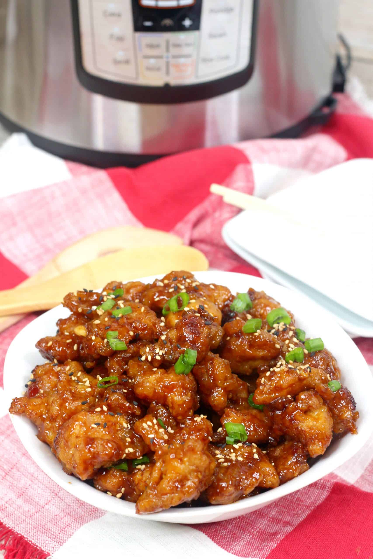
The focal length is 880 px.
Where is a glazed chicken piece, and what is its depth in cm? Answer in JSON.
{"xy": [95, 442], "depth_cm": 47.8}
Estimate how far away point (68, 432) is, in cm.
48.6
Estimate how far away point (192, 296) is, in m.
0.577
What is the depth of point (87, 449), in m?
0.474
